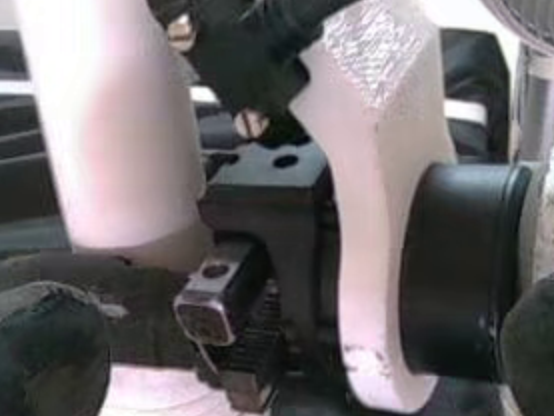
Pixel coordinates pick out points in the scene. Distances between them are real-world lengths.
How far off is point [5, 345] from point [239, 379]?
around 12.0cm
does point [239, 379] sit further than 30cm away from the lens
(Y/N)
N
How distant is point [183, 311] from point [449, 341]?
around 5.6cm
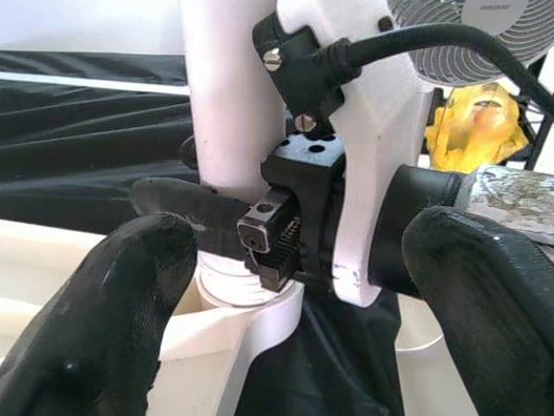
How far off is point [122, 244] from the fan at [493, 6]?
around 53.9cm
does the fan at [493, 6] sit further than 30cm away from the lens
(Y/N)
Y
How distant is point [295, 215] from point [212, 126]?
around 4.7cm
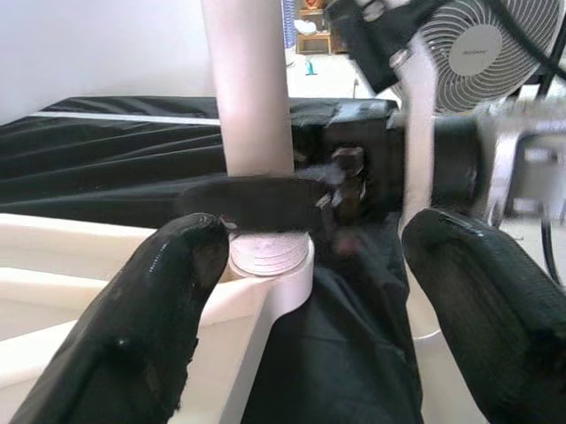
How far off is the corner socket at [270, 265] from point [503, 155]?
around 15.2cm
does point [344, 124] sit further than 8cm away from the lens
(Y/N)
Y
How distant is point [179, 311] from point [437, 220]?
around 6.3cm
